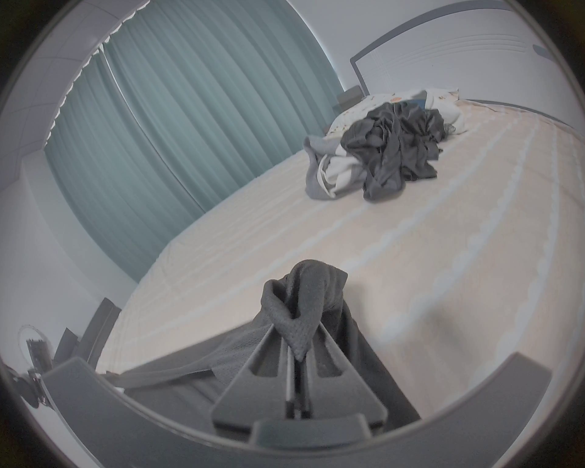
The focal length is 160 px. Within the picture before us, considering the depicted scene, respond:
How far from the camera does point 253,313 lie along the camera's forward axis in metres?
0.181

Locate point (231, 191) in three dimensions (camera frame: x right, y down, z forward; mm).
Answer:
(-559, -386, 1379)

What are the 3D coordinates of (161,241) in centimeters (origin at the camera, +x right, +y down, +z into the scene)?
(-145.7, 8.3, 145.0)

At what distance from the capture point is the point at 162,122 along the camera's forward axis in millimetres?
929

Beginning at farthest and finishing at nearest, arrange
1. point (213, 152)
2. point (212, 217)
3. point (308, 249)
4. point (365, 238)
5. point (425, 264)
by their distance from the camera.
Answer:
point (213, 152) > point (212, 217) > point (308, 249) > point (365, 238) > point (425, 264)

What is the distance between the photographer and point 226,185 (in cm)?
134.0

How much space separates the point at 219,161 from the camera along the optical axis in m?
1.227

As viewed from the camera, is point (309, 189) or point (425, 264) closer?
point (425, 264)

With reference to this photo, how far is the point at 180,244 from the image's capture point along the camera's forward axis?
2.503ft

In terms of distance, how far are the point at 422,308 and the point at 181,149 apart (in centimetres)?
164.9

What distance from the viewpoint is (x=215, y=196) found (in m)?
1.366

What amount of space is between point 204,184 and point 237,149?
432 millimetres

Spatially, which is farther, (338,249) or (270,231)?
(270,231)

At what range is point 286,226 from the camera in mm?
303

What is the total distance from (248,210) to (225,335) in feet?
1.353

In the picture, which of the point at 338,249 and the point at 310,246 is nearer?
the point at 338,249

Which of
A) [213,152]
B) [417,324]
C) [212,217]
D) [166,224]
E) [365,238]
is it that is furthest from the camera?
[166,224]

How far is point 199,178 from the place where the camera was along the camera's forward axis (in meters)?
1.255

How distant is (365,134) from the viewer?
21.4 centimetres

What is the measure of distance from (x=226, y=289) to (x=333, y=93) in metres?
1.703

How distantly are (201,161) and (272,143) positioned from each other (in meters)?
0.642

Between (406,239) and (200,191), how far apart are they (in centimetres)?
156.4

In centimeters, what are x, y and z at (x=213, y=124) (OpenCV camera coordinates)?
(-65.3, -89.7, 105.9)
